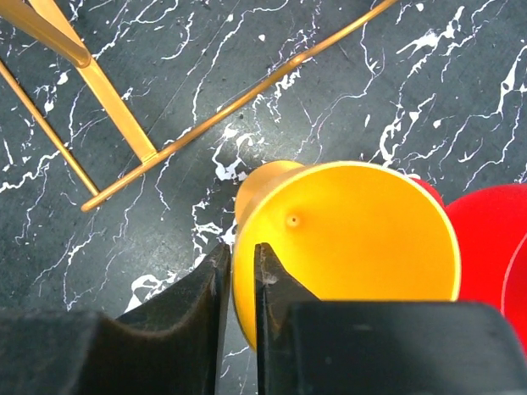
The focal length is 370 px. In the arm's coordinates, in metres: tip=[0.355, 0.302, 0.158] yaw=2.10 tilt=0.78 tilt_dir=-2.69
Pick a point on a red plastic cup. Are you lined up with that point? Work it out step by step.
Red plastic cup: at (509, 228)
Where the gripper would land, going straight down: (232, 213)
Gap right in the picture ≈ 0.107 m
Gap up in the picture ≈ 0.009 m, after correcting for the viewing angle (in raw pixels, the point is below the landing spot)
Picture right, in the arm's axes = (cos(yaw), sin(yaw)) = (cos(2.10), sin(2.10)) = (-0.505, 0.863)
Picture up, in the arm's axes = (-sin(yaw), cos(yaw)) = (-0.863, -0.505)
Move = gap right × picture right + gap up × picture up = 0.107 × (-0.505, 0.863) + 0.009 × (-0.863, -0.505) = (-0.062, 0.088) m
Target = tip + move = (0.355, 0.302) + (-0.062, 0.088) = (0.293, 0.390) m
Length of the move = √((-0.062)² + 0.088²) = 0.108 m
Lined up (within 0.02 m)? 0.108 ≥ 0.02, so no
